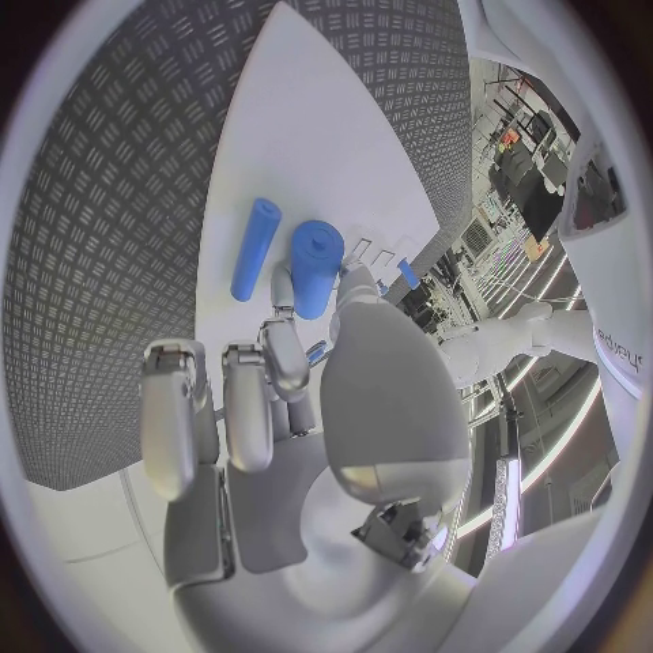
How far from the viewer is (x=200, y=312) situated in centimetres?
11.4

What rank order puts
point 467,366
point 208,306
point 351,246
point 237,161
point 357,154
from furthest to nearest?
point 467,366 → point 351,246 → point 208,306 → point 357,154 → point 237,161

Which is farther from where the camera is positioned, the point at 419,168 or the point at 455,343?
the point at 455,343

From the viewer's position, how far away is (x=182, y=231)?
6.9 cm

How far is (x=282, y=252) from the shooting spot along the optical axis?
0.12 metres

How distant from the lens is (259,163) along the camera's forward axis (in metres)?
0.07

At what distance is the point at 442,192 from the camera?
0.20 m

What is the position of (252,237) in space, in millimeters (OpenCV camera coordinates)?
(-33, -34, 81)

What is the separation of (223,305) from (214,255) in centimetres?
4.2

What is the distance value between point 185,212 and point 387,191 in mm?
141

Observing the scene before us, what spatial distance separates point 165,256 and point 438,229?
409 millimetres

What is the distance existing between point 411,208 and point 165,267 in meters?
0.22

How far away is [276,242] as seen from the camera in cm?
10.9

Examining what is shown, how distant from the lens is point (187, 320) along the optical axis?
11.2 centimetres

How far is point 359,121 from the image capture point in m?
0.07

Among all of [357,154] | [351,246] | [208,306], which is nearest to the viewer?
[357,154]

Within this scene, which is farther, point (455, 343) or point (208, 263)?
point (455, 343)

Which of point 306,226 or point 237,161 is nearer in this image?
point 237,161

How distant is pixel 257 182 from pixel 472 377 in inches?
17.08

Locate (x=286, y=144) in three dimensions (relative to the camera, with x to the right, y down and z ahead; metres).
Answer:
(-0.015, -0.065, 0.066)

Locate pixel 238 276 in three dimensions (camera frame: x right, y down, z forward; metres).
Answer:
(-0.046, -0.022, 0.095)

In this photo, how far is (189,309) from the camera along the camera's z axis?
107mm

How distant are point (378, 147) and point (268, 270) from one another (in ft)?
0.33
